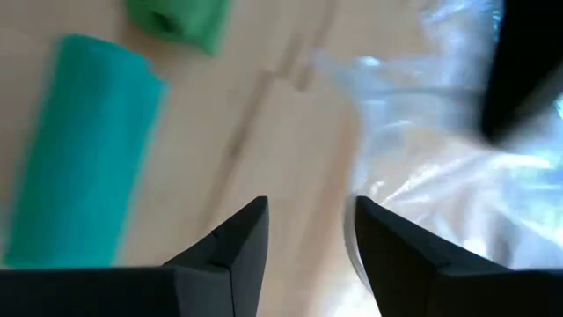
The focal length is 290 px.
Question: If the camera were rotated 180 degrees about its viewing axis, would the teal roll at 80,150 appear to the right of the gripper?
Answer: yes

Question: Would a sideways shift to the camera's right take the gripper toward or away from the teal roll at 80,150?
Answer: away from

